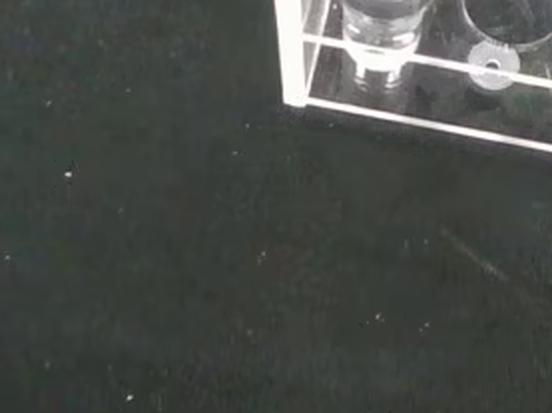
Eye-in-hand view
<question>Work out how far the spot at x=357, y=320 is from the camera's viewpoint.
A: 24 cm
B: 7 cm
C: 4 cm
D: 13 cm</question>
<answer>A</answer>
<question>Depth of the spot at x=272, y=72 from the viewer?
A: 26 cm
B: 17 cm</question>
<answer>A</answer>
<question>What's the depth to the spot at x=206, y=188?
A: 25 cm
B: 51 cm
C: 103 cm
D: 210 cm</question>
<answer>A</answer>
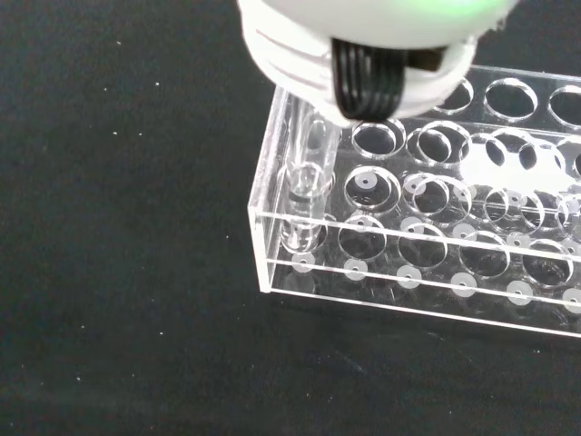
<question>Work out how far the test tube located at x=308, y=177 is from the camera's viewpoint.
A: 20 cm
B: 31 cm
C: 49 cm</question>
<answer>A</answer>
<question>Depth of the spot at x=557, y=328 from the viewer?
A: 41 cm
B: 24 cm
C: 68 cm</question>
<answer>B</answer>
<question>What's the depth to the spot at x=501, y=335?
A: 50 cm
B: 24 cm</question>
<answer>B</answer>
